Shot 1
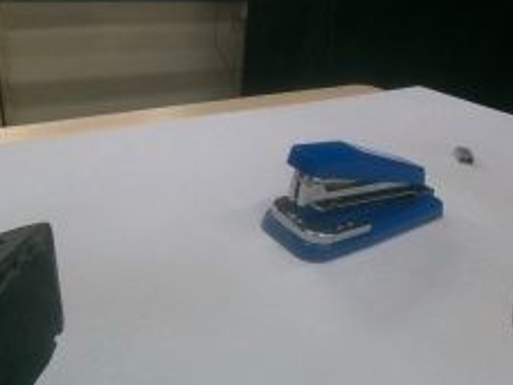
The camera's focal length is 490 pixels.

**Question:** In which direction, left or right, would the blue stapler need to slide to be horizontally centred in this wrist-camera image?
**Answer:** Left.

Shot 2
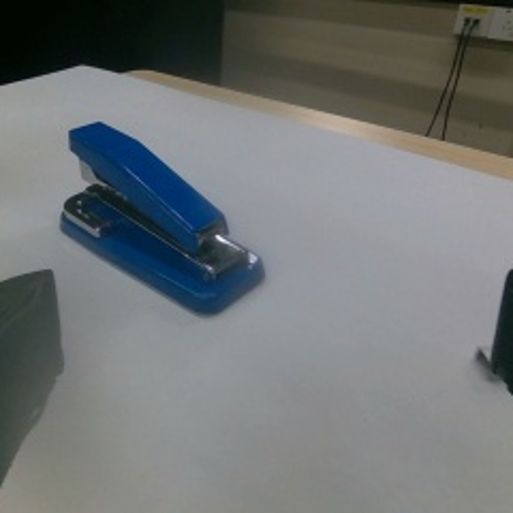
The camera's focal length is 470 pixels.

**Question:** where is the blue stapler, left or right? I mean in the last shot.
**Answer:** Left.

